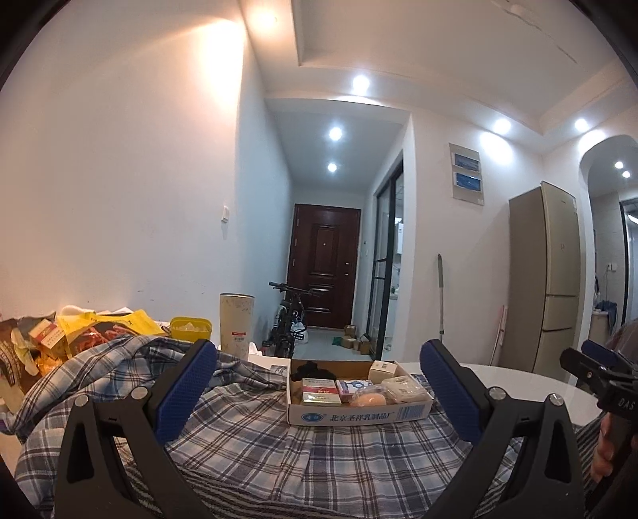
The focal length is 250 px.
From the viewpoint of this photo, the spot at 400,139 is 6.6 feet away.
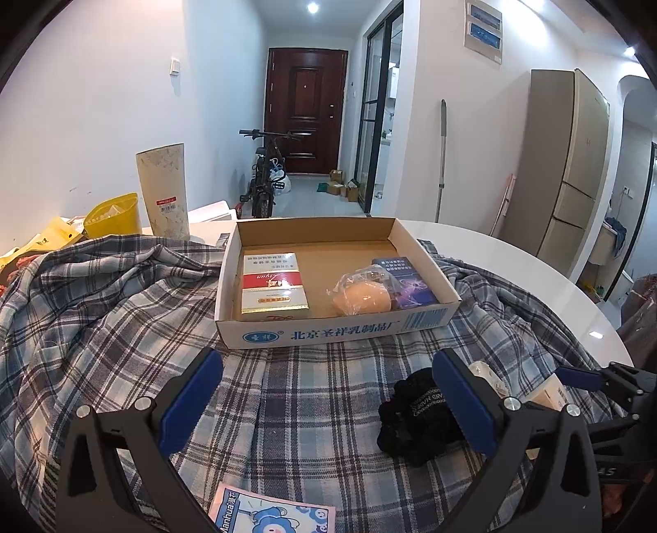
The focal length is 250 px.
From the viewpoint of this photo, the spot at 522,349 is 0.7 feet away.
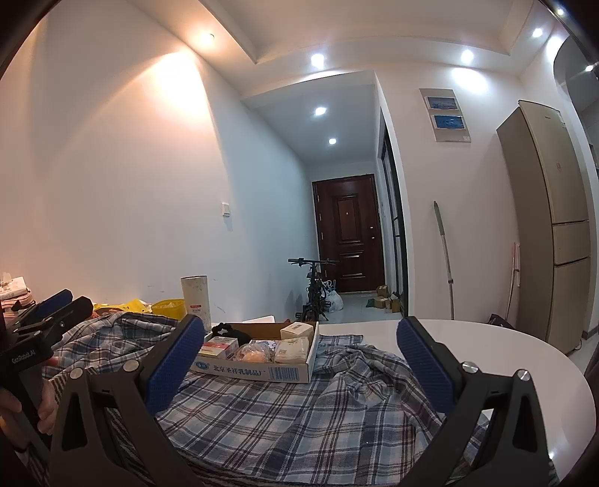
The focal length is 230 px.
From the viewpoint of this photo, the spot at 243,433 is 0.7 feet away.
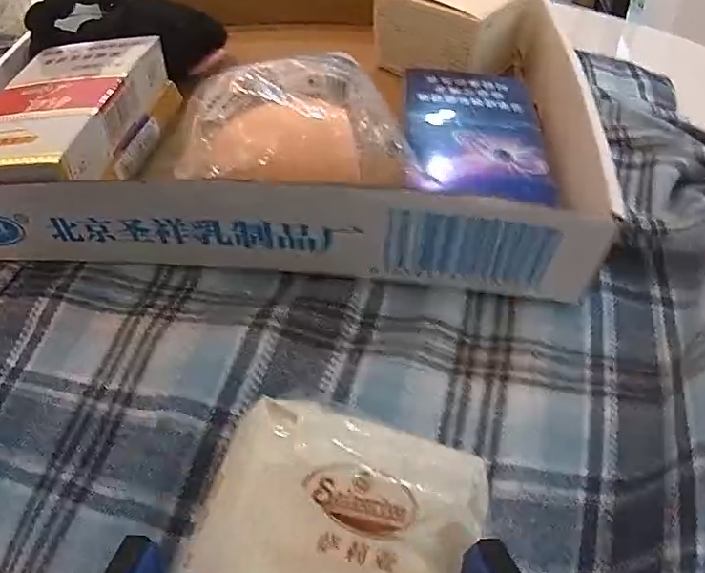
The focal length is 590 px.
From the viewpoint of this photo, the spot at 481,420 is 0.5 feet away.
